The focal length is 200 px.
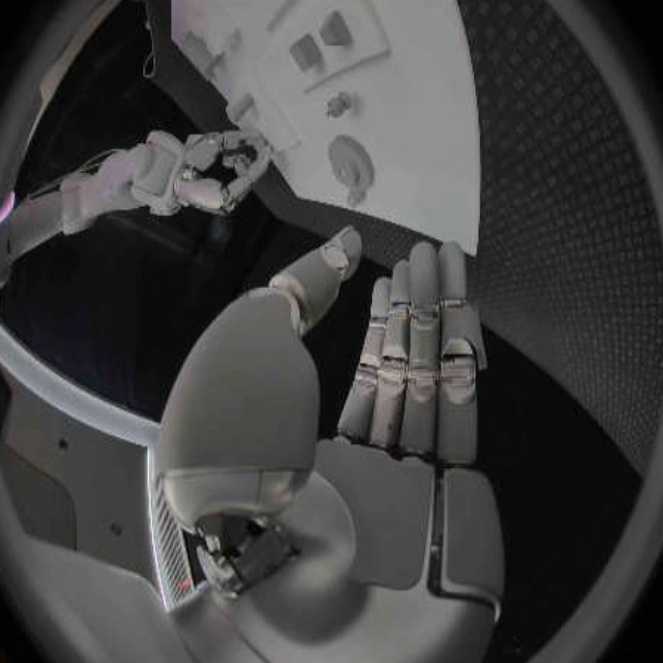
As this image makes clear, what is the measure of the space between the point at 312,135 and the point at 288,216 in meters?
0.43

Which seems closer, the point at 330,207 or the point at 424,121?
the point at 424,121

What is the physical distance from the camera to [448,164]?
5.09 inches

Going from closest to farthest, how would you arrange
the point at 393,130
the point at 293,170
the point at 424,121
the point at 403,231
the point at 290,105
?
the point at 424,121, the point at 393,130, the point at 290,105, the point at 403,231, the point at 293,170

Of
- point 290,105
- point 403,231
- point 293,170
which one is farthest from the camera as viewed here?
point 293,170

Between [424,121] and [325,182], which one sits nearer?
[424,121]

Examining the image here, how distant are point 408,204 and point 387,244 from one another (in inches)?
4.73

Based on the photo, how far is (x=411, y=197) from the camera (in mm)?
193

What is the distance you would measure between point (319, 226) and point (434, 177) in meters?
0.40

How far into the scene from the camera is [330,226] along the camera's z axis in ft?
1.52

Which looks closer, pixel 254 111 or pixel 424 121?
pixel 424 121

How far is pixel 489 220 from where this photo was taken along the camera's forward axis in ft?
0.46

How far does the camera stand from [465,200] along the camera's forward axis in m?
0.14

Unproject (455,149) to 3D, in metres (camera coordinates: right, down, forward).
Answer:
(0.098, -0.113, 0.114)

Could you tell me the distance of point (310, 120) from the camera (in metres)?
0.19

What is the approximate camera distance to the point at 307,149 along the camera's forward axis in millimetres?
251

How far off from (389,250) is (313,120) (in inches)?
8.42

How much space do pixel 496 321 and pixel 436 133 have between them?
0.22 m

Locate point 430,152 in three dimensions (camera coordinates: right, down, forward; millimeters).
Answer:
(85, -122, 133)

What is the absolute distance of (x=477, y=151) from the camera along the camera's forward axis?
3.99 inches

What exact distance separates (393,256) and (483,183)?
0.731 ft

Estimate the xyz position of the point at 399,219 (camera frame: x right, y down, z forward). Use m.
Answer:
(0.090, -0.119, 0.241)

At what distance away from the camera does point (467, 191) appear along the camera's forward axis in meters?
0.13
